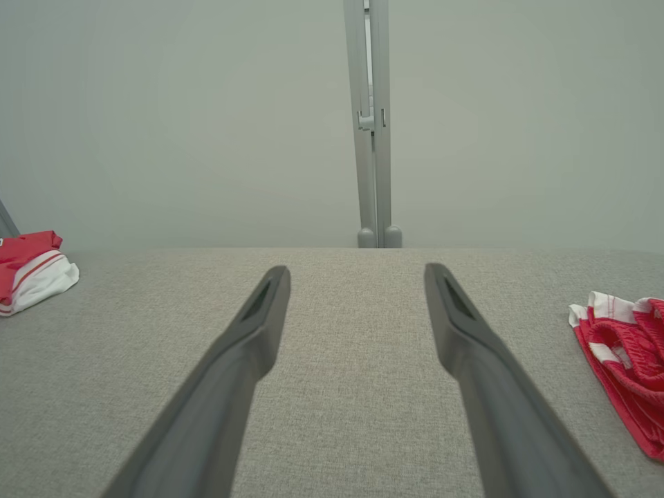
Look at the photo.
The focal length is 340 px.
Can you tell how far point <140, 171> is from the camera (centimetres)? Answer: 77.6 centimetres
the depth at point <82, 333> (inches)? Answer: 13.5 inches
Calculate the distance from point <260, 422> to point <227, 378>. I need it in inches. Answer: 7.6 inches
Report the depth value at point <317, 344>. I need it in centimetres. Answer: 29.5 centimetres
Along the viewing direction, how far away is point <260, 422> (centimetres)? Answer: 23.8 centimetres
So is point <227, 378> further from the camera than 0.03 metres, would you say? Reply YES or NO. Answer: YES
